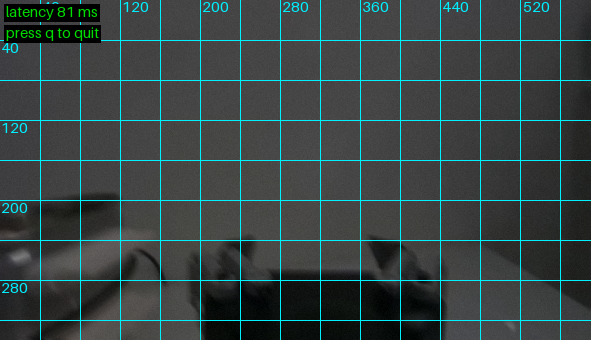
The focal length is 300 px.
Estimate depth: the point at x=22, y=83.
about 56.9 cm
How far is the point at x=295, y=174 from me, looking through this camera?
about 58.7 cm
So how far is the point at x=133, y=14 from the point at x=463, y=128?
about 65.1 cm
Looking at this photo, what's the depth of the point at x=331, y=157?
about 58.5 cm
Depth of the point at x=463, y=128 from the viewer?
about 58.6 cm
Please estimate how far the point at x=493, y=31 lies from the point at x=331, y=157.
about 38.0 cm
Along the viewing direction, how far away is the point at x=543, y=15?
about 55.6 cm
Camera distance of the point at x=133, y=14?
about 53.9 cm
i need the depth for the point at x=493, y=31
about 55.8 cm
